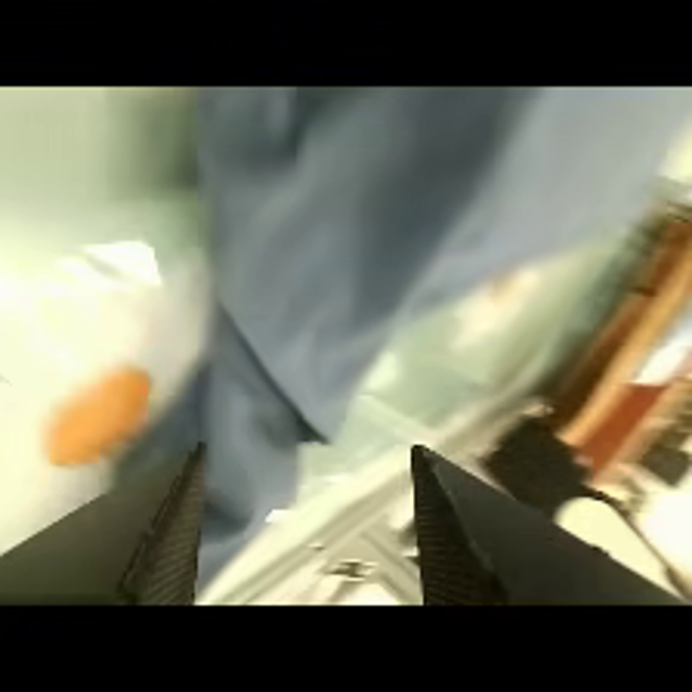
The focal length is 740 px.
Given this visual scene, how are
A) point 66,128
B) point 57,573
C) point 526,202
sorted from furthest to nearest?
point 526,202, point 66,128, point 57,573

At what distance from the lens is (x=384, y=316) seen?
35.6 cm

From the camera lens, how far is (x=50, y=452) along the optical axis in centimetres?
22.3

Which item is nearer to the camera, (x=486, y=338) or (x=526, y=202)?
(x=526, y=202)

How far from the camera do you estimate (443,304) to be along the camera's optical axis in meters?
0.407

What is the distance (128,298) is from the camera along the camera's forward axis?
0.211 m

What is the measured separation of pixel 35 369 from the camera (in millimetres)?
199

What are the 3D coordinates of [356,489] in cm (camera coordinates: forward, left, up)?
(48.0, -2.2, -8.5)

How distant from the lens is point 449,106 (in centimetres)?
28.5

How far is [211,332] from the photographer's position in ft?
0.829

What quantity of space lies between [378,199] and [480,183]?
84 mm

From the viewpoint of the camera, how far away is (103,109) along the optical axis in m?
0.170

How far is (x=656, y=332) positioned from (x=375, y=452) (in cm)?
44.3

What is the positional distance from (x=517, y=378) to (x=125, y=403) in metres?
0.478

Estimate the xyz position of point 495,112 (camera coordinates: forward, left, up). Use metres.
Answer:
(0.318, -0.074, 0.105)

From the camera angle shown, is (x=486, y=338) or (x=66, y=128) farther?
(x=486, y=338)

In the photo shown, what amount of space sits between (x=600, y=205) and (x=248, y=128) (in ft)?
1.295

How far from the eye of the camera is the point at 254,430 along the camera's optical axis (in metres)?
0.312

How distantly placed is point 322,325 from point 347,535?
22.6cm

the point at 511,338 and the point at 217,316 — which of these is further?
the point at 511,338

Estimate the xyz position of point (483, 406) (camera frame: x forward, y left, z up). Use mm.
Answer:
(617, -134, -40)

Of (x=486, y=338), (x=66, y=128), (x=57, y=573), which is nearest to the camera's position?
(x=57, y=573)

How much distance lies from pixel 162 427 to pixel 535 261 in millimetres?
316
